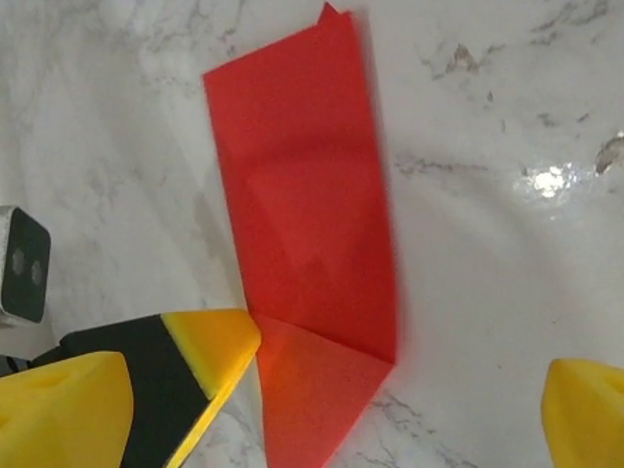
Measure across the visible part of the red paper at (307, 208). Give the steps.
Actual size ≈ 13.8 cm
Edges: (279, 41), (345, 434)
Size in pixels = √((345 − 279)² + (434 − 41)²) = 399 px
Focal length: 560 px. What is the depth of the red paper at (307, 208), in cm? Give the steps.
Distance from the camera = focal length × actual size / size in pixels = 560 × 13.8 / 399 = 19.4 cm
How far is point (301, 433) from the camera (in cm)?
21.5
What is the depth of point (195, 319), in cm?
20.7
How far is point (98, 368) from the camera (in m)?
0.083
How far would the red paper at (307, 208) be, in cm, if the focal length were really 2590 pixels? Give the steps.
Distance from the camera = focal length × actual size / size in pixels = 2590 × 13.8 / 399 = 89.6 cm
